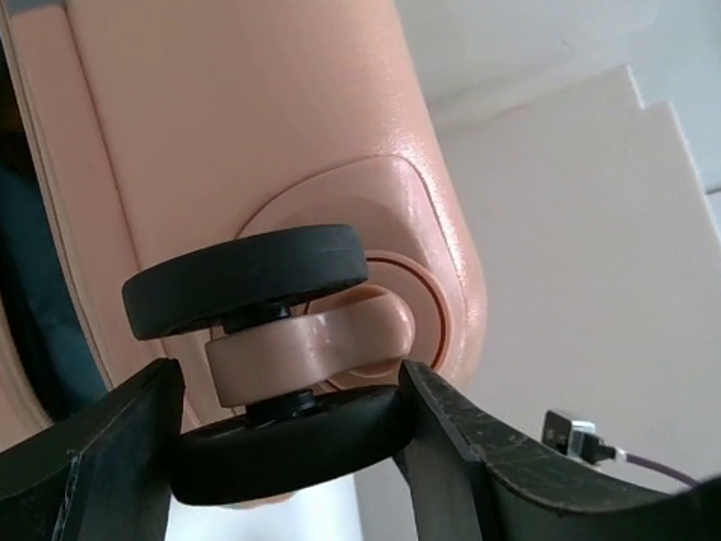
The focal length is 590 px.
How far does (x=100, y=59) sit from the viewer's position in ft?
0.578

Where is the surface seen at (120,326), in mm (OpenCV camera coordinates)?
(-72, 17, 172)

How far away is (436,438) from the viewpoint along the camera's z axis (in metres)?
0.103

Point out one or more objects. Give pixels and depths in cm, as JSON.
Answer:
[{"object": "black caster wheel", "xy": [284, 450], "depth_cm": 11.1}]

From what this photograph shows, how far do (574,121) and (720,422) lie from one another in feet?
1.527

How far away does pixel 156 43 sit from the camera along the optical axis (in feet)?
0.592

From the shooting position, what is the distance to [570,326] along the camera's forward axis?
2.817ft

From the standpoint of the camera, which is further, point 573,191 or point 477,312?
point 573,191

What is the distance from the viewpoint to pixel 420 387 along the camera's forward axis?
0.121 m

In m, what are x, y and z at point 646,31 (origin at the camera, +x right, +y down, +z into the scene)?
(0.402, -0.337, 0.884)

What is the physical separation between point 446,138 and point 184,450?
95.1 centimetres

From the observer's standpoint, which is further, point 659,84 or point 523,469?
point 659,84

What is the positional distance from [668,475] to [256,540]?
520 millimetres

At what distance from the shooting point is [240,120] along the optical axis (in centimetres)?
17.8

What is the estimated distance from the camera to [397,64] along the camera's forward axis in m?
0.201

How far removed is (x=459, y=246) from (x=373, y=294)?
49 millimetres

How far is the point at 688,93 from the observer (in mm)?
1067

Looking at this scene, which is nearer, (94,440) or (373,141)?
(94,440)
